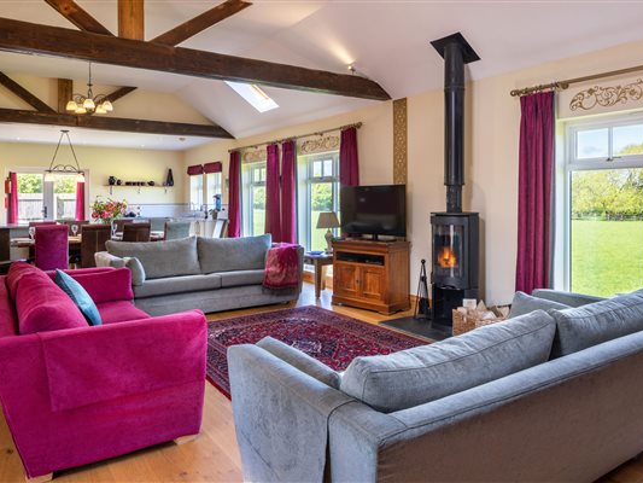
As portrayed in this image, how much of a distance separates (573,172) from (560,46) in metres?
1.13

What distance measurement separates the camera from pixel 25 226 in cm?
908

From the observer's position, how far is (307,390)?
151cm

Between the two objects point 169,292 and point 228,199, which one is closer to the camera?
point 169,292

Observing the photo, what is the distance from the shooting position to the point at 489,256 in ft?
16.9

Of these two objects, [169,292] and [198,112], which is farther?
[198,112]

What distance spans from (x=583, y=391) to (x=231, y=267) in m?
4.68

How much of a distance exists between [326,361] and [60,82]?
742 cm

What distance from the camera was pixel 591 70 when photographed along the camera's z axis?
4229 millimetres

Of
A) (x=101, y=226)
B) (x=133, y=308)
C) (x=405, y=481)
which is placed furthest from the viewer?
(x=101, y=226)

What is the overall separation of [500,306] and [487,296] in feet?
1.29

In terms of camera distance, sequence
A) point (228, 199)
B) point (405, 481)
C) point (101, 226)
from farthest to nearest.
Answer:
point (228, 199), point (101, 226), point (405, 481)

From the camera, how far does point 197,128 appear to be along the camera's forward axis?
9501mm

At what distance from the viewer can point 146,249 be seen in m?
5.47

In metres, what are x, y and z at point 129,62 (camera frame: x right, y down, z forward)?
(-1.76, -1.65, 4.54)

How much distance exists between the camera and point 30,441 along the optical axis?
87.8 inches

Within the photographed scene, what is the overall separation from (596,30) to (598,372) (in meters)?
3.35

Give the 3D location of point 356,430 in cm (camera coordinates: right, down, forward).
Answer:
(9, 48, 126)

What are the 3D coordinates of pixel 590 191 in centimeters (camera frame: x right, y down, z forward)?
(246, -46, 449)

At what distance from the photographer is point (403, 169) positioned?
610cm

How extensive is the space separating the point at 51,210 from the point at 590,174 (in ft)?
36.5

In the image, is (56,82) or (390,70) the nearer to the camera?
(390,70)

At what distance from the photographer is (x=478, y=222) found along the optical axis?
4.99m
